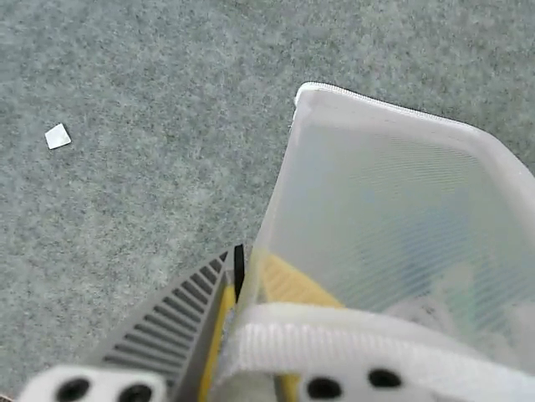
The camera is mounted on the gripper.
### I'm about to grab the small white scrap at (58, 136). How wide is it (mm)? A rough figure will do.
~15mm

